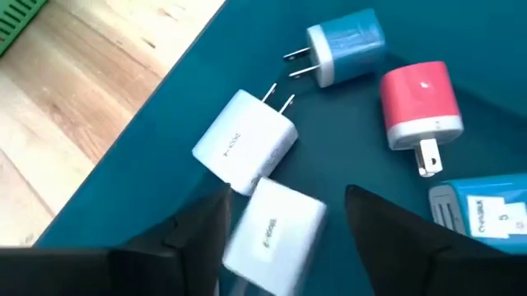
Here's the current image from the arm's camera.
Camera frame vertical offset sign from the gripper axis for the blue-and-white plug adapter at 344,49: up
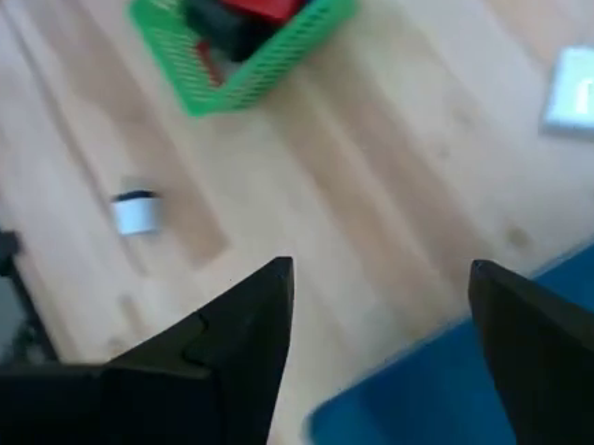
Camera frame vertical offset sign from the gripper axis for the small white block at 591,77: up
